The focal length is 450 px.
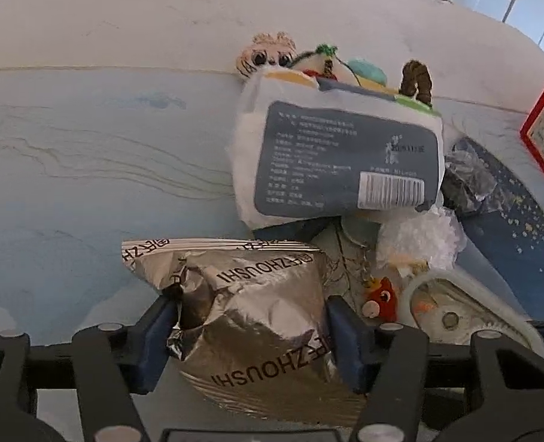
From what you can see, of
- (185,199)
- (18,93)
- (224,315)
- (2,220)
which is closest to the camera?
(224,315)

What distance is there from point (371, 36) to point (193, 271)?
0.41m

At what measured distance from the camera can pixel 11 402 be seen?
0.06m

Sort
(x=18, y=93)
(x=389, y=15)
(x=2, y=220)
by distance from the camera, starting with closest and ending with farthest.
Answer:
1. (x=2, y=220)
2. (x=18, y=93)
3. (x=389, y=15)

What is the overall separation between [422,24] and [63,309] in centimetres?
52.5

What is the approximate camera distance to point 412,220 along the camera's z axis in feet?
0.58

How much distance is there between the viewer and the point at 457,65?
459 mm

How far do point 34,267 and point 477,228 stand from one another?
273mm

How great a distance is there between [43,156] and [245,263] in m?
0.18

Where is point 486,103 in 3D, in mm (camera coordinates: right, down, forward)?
(224, -119, 415)

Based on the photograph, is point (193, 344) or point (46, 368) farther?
point (193, 344)

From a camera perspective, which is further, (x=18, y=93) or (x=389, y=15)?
(x=389, y=15)

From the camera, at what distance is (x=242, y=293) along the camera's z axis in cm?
12.2

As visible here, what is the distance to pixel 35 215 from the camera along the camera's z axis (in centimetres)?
21.4

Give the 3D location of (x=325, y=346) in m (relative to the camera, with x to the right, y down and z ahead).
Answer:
(0.015, 0.035, 0.123)

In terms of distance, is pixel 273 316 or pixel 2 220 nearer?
pixel 273 316

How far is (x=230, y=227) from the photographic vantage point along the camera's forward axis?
0.24m

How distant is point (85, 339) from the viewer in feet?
0.30

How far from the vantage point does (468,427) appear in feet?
0.20

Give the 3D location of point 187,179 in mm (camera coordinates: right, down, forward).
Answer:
(-49, -24, 256)

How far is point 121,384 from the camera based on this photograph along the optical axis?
0.248 feet

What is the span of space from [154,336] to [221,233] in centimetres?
12.9

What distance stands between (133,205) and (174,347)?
0.13 m
